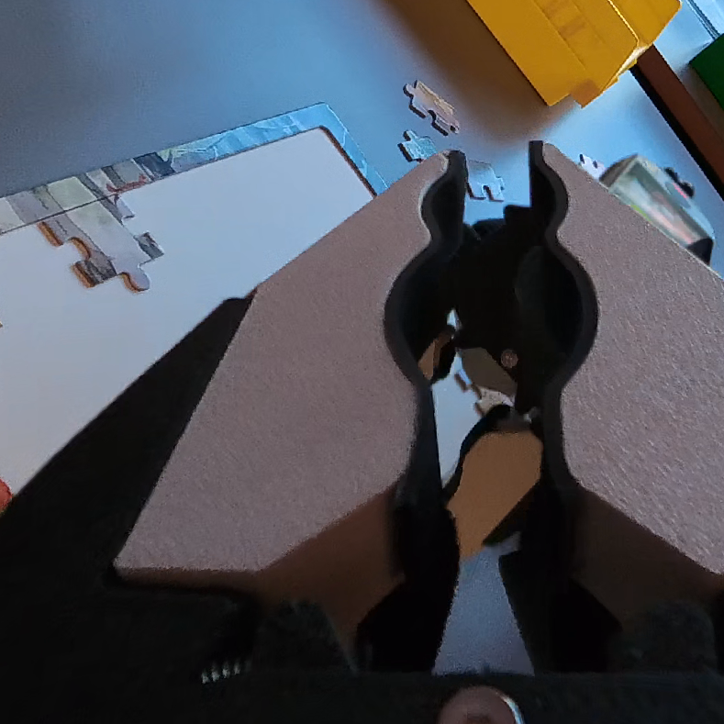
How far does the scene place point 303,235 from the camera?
377 millimetres

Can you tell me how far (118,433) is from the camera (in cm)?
8.6

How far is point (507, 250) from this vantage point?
0.241m

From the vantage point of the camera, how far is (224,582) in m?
0.072

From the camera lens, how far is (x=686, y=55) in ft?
2.865

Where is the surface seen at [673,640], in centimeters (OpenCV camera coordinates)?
(2.5, 2.1, 6.0)

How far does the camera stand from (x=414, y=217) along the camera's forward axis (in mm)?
108

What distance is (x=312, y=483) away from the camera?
7.7cm

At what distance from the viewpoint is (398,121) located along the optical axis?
460 millimetres

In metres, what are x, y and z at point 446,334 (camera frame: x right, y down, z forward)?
(0.034, -0.013, 0.281)

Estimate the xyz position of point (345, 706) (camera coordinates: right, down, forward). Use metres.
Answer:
(0.000, 0.023, 0.058)

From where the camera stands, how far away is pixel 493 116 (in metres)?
0.536
